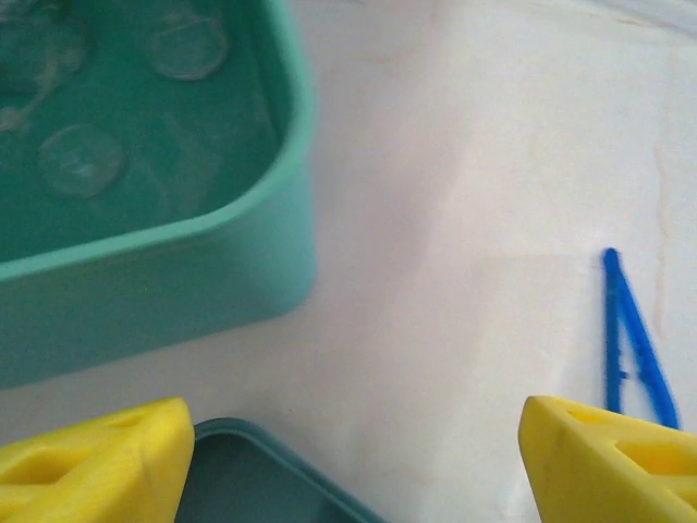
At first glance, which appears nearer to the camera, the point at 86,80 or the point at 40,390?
the point at 40,390

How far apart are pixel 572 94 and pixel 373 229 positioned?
5.13 inches

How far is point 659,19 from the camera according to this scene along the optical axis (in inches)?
9.31

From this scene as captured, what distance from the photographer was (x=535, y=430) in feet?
0.284

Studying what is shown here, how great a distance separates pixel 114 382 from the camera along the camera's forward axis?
0.176 meters

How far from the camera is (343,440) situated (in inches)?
6.82

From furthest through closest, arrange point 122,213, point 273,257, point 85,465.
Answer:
point 122,213 > point 273,257 > point 85,465

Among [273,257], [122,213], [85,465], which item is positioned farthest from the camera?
[122,213]

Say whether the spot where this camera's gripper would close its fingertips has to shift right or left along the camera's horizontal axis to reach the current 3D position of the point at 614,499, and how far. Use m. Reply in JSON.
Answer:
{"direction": "right", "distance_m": 0.037}

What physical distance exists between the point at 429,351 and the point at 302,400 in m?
0.058

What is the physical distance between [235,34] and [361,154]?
0.093 m

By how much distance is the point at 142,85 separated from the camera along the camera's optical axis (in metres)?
0.210

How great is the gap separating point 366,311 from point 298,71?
127 mm

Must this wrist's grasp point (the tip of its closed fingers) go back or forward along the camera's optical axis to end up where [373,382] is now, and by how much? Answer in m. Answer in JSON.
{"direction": "forward", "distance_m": 0.086}

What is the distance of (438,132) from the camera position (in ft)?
0.697

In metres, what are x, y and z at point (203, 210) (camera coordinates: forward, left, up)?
(0.195, 0.066, 0.023)

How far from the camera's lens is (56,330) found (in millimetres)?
100

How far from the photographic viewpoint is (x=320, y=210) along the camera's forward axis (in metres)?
0.199

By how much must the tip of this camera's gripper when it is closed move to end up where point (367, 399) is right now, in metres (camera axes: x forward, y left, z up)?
(0.084, -0.006, -0.023)

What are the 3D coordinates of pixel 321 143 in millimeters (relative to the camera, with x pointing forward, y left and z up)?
(208, 13, 57)

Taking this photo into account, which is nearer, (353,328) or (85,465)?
(85,465)

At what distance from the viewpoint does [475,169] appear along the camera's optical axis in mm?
208

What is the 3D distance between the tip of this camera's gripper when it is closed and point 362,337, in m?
0.091

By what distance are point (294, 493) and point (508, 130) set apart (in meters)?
0.192

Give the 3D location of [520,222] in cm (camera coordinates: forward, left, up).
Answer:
(20.1, -8.1, 1.8)

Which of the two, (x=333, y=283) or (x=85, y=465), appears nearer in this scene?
(x=85, y=465)

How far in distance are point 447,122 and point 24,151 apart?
202 millimetres
